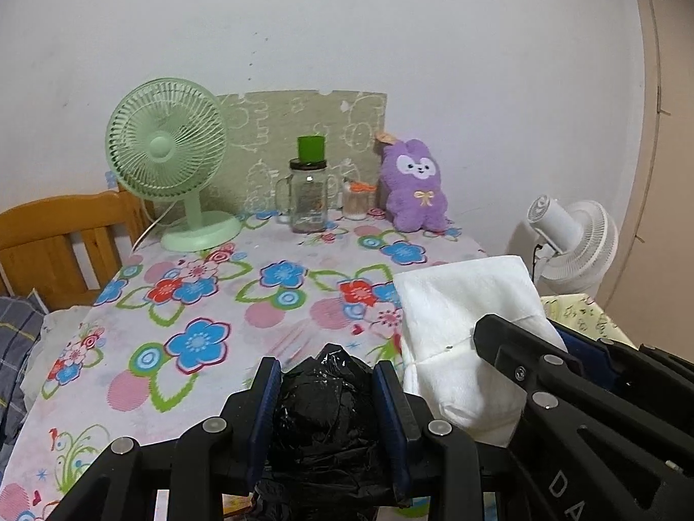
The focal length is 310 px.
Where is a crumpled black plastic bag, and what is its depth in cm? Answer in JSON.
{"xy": [326, 419], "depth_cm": 9.4}
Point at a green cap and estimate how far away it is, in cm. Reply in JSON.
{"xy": [310, 149], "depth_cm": 53.3}
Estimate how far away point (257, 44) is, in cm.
50.7
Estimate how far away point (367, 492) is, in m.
0.076
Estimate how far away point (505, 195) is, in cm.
75.5
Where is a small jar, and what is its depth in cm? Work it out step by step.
Location: (356, 197)
Edges: (342, 199), (374, 201)
Apparent size = sqrt((374 - 342)**2 + (201 - 199)**2) = 32 px
True size ~ 7.0 cm
Depth = focal length * true size / apparent size = 310 * 7.0 / 32 = 67.8 cm
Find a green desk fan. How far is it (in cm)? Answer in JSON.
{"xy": [168, 154], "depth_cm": 41.3}
